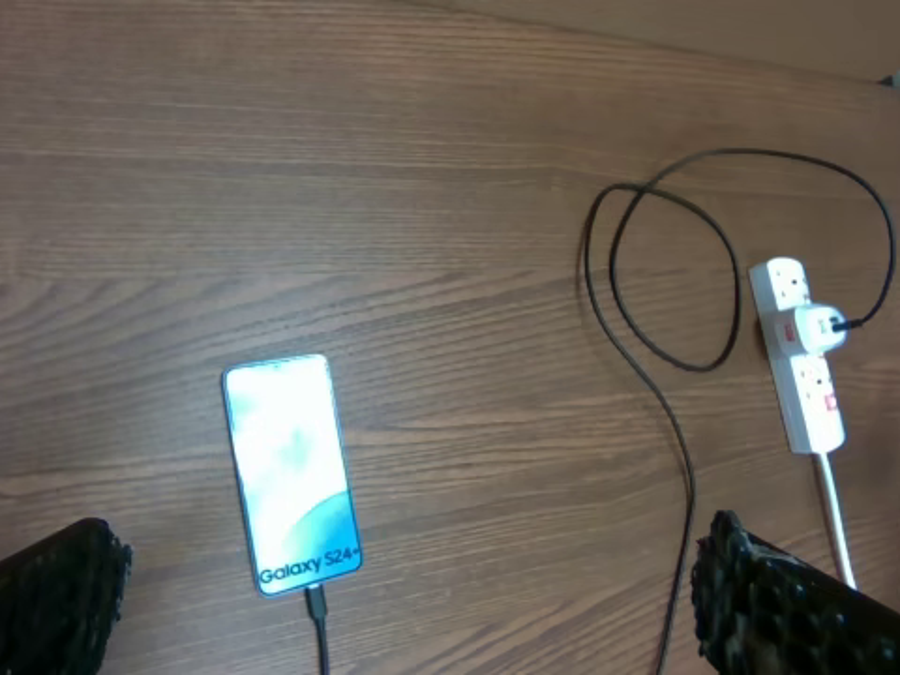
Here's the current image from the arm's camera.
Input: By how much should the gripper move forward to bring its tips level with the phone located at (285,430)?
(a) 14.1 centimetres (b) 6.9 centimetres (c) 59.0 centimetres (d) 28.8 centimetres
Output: d
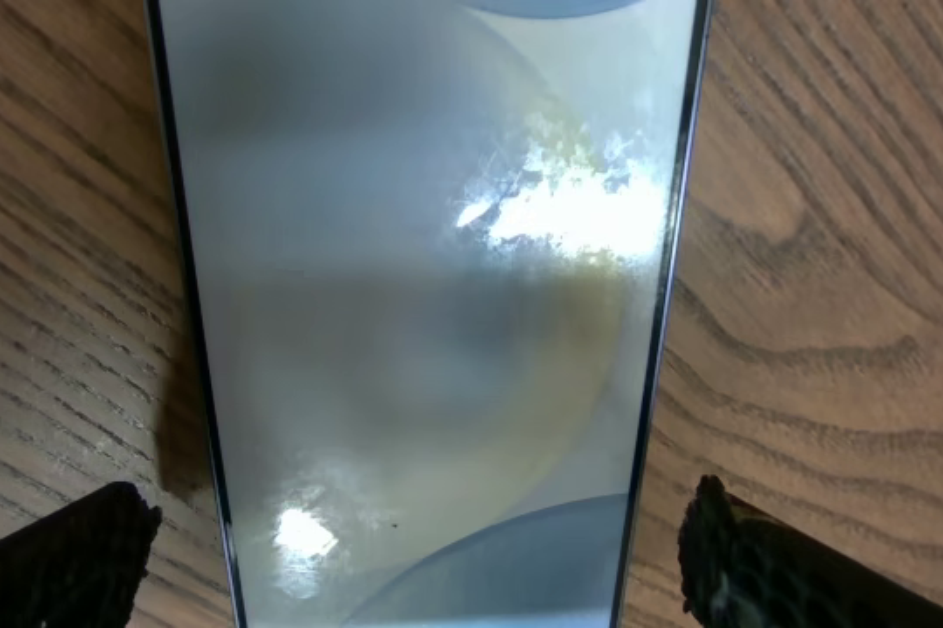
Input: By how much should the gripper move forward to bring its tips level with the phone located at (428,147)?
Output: 1.3 centimetres
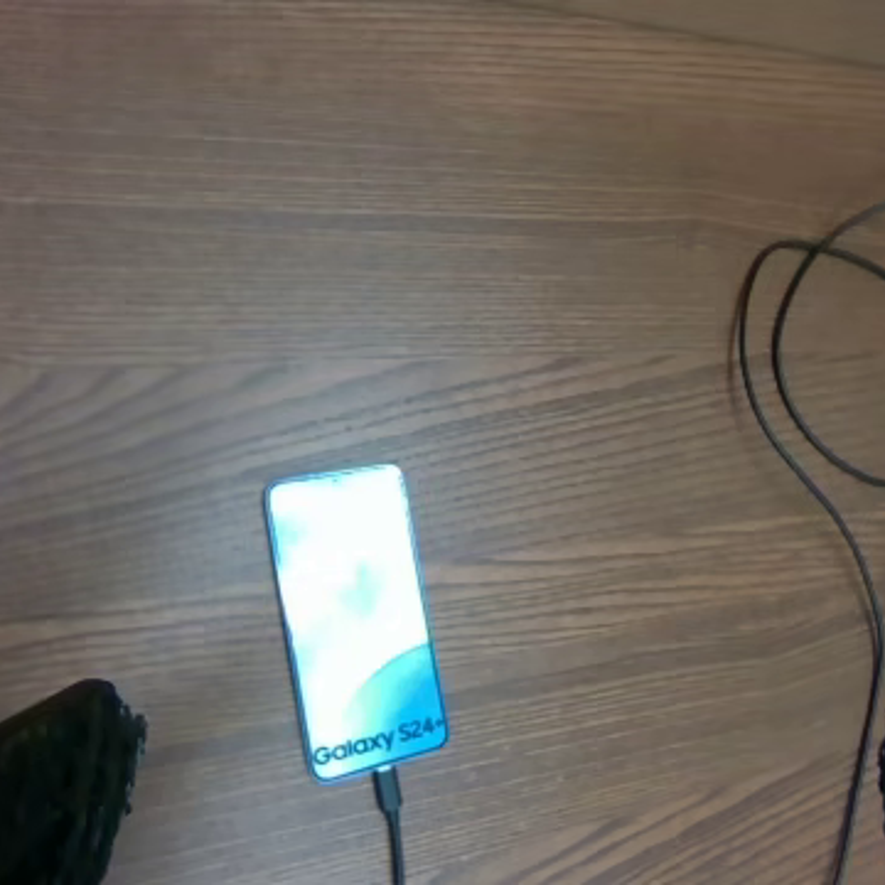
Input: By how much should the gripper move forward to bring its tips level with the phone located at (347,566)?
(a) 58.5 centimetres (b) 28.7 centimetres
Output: b
